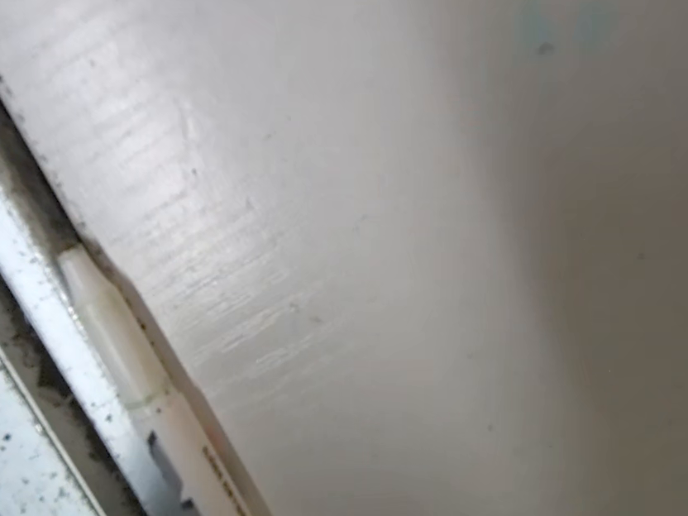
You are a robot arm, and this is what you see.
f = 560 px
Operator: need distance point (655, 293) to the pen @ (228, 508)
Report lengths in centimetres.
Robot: 7.8
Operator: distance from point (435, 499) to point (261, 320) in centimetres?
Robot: 4.5
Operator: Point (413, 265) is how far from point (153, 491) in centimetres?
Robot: 6.3
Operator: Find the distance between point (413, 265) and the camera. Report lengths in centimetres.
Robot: 9.4
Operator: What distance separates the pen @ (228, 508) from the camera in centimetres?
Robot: 9.5
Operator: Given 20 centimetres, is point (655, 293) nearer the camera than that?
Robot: Yes
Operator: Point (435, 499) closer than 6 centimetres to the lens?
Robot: No
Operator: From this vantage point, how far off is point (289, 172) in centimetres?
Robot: 9.1
